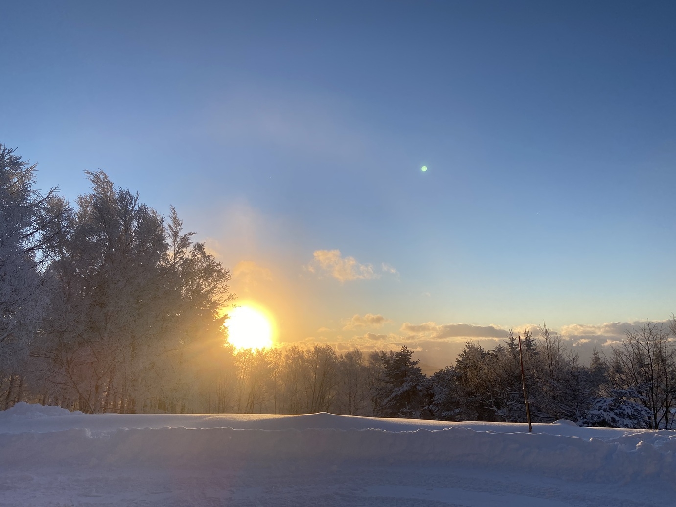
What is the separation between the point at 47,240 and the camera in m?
16.8

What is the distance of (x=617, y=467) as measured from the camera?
26.8 ft

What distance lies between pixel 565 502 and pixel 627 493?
5.06ft

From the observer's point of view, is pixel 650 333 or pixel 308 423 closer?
pixel 308 423

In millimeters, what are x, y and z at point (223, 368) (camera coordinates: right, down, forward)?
(-9454, 9474, 32281)

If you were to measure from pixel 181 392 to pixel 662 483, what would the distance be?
23.7 metres

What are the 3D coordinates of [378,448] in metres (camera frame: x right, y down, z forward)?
(0.97, 4.64, 9.30)

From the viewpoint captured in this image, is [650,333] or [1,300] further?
[650,333]

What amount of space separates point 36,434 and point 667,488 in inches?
527

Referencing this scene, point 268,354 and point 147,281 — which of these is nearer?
point 147,281

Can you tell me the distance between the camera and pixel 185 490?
6992 millimetres

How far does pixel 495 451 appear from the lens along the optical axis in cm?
909

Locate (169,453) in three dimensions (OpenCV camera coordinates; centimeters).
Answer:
(-378, 449, 877)

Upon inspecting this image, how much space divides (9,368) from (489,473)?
1927 centimetres

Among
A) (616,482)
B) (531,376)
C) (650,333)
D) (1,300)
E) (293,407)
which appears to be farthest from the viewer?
(293,407)

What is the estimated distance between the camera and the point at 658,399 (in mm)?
25266

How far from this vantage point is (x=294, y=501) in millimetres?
6562

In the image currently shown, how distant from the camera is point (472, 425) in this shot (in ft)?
41.3

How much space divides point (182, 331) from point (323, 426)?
48.3 feet

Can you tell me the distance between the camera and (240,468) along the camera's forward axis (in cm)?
827

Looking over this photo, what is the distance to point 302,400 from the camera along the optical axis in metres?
57.7

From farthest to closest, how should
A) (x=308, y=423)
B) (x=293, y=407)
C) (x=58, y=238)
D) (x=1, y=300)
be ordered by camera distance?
(x=293, y=407)
(x=58, y=238)
(x=1, y=300)
(x=308, y=423)

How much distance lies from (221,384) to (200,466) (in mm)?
43178
